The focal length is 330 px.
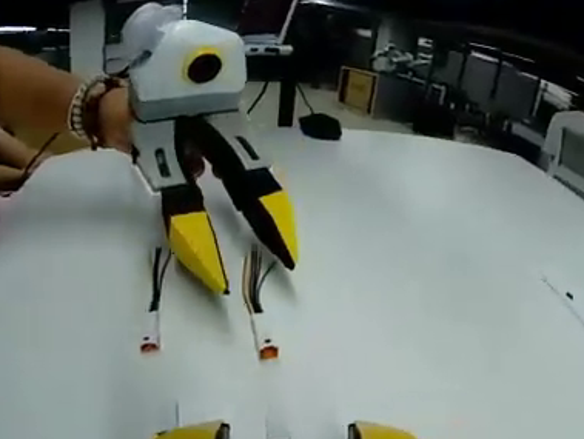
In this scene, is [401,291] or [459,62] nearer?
[401,291]

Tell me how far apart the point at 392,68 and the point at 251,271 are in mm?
5165

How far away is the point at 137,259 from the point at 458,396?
0.239 m

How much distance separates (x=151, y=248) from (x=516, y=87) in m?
5.452

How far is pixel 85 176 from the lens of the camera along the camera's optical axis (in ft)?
1.212

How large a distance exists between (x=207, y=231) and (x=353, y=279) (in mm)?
112

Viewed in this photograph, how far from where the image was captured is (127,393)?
0.132 m

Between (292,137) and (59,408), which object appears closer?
(59,408)

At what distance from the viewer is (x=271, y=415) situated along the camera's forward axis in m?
0.134

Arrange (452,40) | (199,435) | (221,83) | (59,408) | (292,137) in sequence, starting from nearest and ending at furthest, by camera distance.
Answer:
1. (199,435)
2. (59,408)
3. (221,83)
4. (292,137)
5. (452,40)

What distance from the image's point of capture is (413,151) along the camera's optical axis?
56.6cm

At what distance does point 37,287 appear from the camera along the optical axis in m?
0.189

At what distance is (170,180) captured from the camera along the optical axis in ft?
0.606

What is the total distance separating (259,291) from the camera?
0.685 feet

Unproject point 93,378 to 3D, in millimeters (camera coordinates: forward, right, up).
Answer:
(136, -108, -80)

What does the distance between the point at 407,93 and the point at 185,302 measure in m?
4.931

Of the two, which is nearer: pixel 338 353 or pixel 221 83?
pixel 338 353

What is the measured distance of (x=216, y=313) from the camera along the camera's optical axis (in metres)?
0.188

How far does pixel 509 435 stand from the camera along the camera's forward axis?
122 millimetres

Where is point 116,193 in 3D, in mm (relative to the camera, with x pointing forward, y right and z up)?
(325, -193, 36)

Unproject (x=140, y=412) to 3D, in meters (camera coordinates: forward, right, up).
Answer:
(0.125, -0.074, -0.090)

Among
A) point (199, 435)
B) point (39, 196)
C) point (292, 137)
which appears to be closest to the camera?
point (199, 435)

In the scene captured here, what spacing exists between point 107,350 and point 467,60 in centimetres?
562.1
